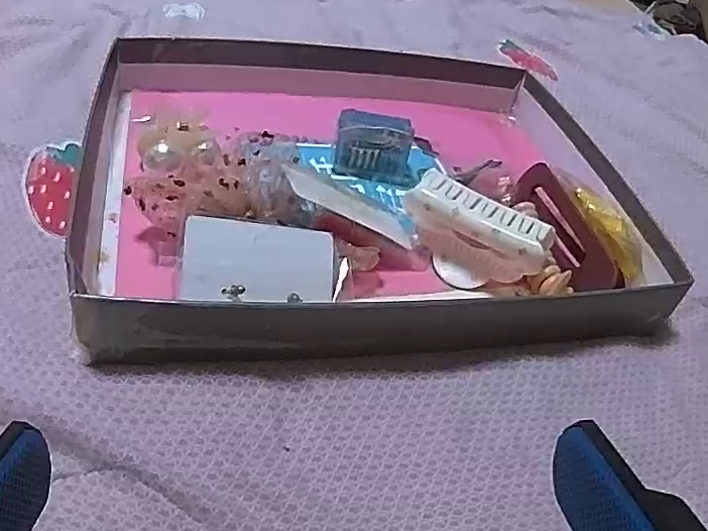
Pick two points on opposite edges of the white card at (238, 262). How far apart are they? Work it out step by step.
Real size ≈ 6.6 cm
Edge pixels: (179, 257), (338, 273)
Apparent size = sqrt((338 - 179)^2 + (273 - 257)^2) = 160 px
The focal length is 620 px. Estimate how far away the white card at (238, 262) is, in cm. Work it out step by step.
Depth = focal length * real size / apparent size = 620 * 6.6 / 160 = 25.6 cm
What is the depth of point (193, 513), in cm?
20.3
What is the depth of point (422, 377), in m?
0.26
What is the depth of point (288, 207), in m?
0.28
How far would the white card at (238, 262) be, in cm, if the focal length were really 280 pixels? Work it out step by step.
Depth = focal length * real size / apparent size = 280 * 6.6 / 160 = 11.6 cm
